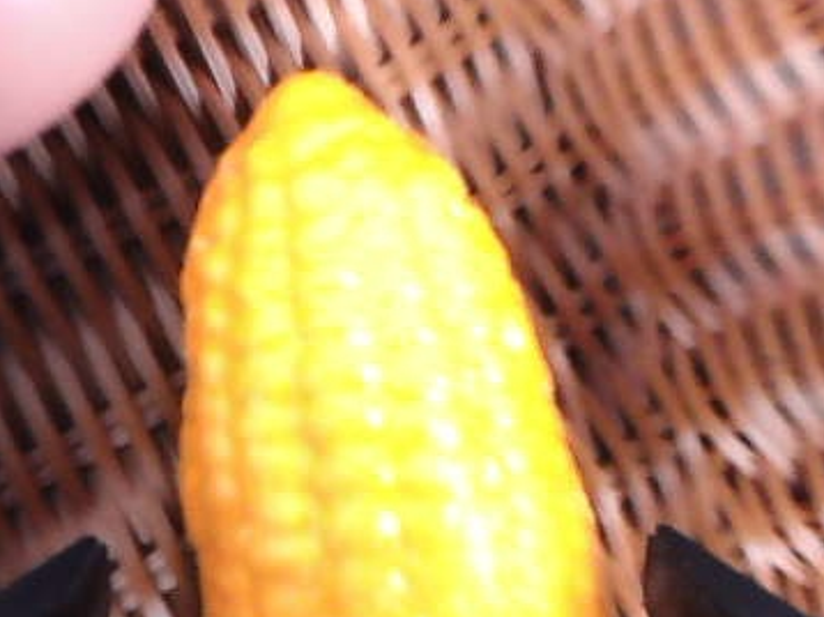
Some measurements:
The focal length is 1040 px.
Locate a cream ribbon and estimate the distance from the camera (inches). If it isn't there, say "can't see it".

can't see it

Give a pixel on the yellow corn, and its distance along the optical axis in inches. If it isn't there, say "can't see it".

[387, 519], 4.1 in

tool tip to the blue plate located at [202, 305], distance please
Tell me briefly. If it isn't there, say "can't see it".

can't see it

Does the end effector have to travel left to line up with the brown wicker basket located at [779, 171]? Yes or no? If it isn't there, say "can't see it".

no

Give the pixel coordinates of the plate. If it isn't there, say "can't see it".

can't see it

